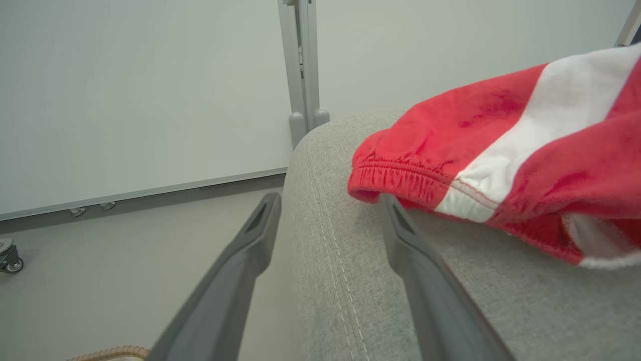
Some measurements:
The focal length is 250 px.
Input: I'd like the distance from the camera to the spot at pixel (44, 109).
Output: 49.5 centimeters
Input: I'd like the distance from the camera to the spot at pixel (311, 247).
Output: 19.5 centimeters
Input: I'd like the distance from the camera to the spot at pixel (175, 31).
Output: 47.9 centimeters
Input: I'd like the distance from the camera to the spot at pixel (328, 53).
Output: 56.3 centimeters
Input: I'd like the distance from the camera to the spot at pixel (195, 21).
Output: 47.7 centimeters
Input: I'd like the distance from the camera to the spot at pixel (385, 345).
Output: 11.8 centimeters
